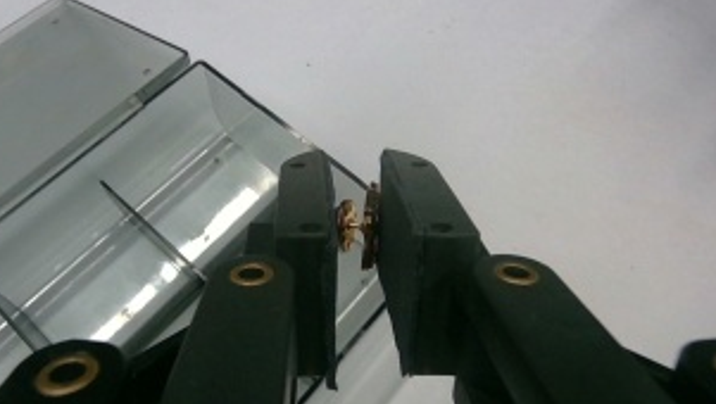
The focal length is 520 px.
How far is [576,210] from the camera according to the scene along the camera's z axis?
0.245 metres

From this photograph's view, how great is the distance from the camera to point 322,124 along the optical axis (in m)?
0.256

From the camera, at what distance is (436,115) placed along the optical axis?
10.39 inches

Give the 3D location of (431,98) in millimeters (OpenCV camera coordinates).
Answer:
(37, -52, 268)

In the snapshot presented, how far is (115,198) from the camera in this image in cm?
20.7

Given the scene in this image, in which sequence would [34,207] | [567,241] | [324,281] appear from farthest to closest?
[567,241] → [34,207] → [324,281]

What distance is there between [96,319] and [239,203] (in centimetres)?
7.7

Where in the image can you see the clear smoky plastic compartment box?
(48, 229)

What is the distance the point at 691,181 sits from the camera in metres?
0.258

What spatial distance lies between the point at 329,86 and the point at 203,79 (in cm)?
7.1

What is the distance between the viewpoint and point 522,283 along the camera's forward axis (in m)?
0.077

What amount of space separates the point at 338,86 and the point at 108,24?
131mm

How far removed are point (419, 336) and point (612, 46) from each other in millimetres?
266

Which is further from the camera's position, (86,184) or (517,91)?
(517,91)

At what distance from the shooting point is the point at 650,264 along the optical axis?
0.236 m

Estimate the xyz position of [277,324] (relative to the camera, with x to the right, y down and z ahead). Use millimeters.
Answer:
(-11, 16, 67)

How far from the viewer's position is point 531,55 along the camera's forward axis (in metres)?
0.287

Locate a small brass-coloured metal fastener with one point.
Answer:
(355, 224)

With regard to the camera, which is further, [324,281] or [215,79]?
[215,79]
